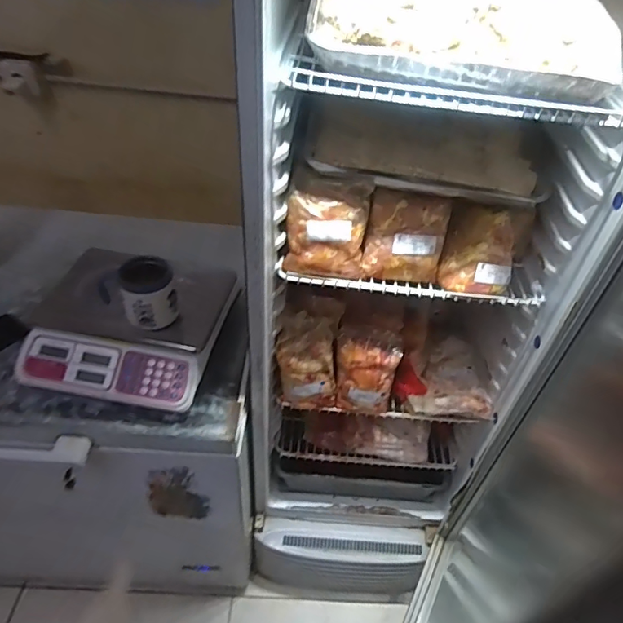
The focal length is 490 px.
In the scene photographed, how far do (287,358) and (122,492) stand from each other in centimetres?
53.8

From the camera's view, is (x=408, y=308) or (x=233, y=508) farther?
(x=233, y=508)

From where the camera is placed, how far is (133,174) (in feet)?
4.983

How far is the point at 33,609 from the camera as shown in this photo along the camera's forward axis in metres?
1.084

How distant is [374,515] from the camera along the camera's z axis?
1.339m

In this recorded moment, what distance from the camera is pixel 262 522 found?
1.354 m

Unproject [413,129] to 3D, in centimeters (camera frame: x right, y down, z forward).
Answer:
(17.4, -30.7, 83.5)

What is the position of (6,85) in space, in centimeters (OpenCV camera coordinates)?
(-76.6, -56.7, 130.5)

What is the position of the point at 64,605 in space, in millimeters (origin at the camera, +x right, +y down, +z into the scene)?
(-533, 641, 1079)

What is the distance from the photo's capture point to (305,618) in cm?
143.2

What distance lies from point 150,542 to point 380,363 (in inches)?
30.31

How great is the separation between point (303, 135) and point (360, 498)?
3.205ft

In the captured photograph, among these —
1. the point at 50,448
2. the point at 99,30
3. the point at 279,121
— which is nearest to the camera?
the point at 279,121

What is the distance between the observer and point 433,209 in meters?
0.786

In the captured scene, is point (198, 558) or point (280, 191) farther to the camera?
point (198, 558)

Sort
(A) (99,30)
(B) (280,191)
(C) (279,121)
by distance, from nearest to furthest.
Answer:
(C) (279,121)
(B) (280,191)
(A) (99,30)

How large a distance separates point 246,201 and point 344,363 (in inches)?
17.17

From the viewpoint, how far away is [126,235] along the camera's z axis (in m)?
1.230

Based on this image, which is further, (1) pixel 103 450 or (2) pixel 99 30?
(2) pixel 99 30

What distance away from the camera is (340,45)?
0.590m

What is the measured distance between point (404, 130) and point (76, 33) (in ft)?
3.056

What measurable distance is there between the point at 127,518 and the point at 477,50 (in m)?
1.188

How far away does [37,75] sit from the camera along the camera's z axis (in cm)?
132.7
